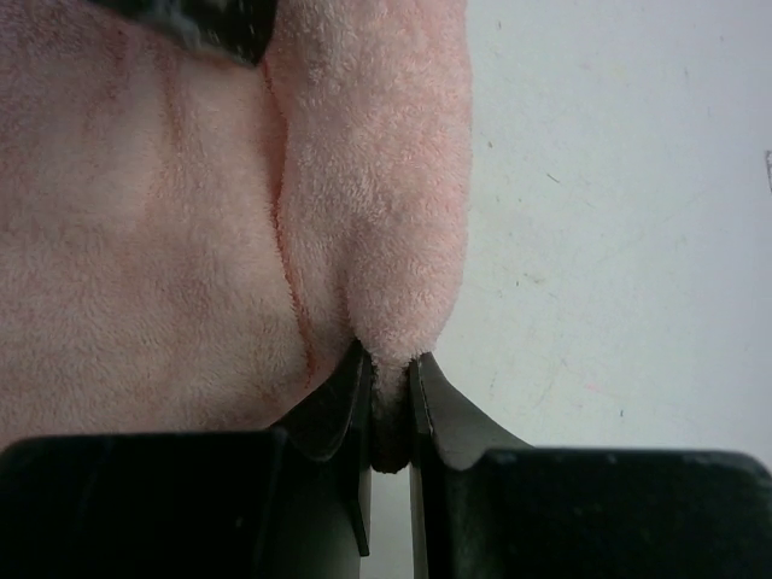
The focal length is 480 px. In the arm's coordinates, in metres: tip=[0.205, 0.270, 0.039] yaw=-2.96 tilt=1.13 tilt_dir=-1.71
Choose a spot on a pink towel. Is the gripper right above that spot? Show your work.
Pink towel: pixel (215, 222)
Where the gripper would land: (344, 356)
Error right in the image ≈ -0.053 m
Error up in the image ≈ 0.036 m
Image right, in the arm's axes = (cos(yaw), sin(yaw)) = (cos(-2.96), sin(-2.96)) = (-0.984, -0.181)
Image up, in the arm's axes = (-sin(yaw), cos(yaw)) = (0.181, -0.984)
Move = error right × image right + error up × image up = -0.053 × (-0.984, -0.181) + 0.036 × (0.181, -0.984) = (0.059, -0.026) m
Target = tip + move = (0.205, 0.270) + (0.059, -0.026) = (0.264, 0.244) m
Distance to move = √(0.059² + (-0.026)²) = 0.064 m
Lined up (within 0.02 m)? 0.064 ≥ 0.02, so no
